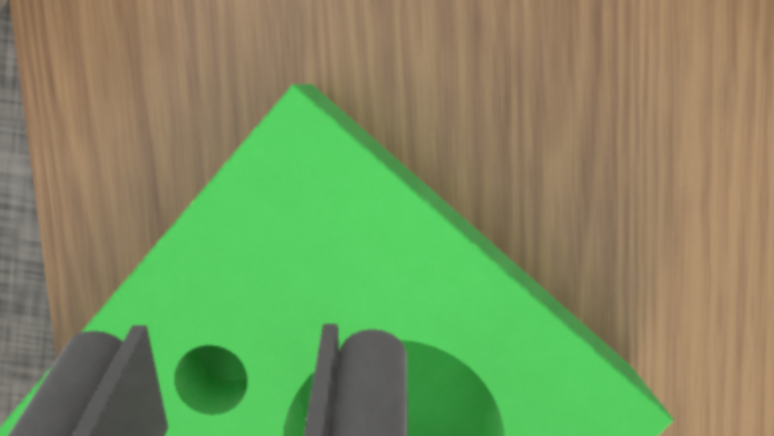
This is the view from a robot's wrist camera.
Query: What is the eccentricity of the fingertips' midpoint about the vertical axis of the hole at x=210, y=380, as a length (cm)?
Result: 3
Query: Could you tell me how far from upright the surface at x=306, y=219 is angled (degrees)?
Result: 90
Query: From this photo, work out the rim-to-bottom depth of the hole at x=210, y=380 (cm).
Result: 2
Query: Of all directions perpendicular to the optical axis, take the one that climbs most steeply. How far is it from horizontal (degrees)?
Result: 10
